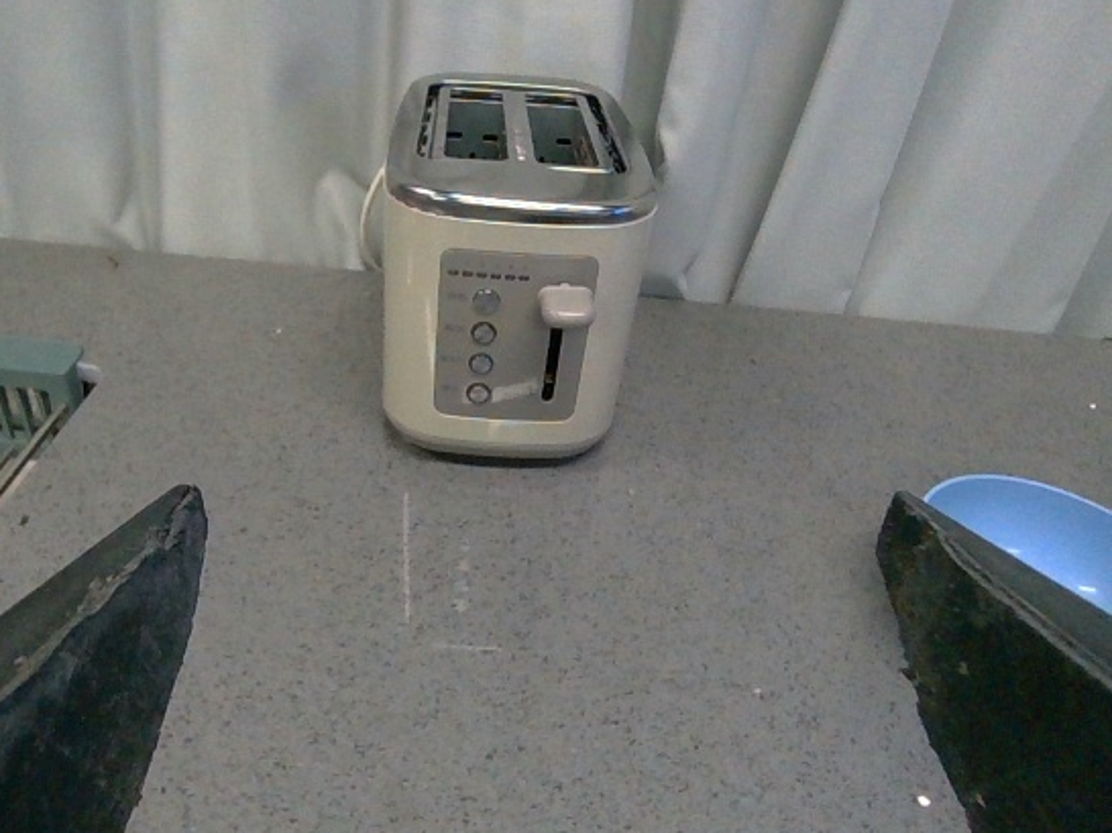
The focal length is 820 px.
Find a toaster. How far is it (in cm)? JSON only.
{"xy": [516, 176], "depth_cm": 43.0}
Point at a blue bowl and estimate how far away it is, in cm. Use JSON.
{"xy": [1045, 526], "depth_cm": 45.0}
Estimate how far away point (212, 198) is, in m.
0.724
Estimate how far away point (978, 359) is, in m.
0.680
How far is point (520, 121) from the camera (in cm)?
51.8
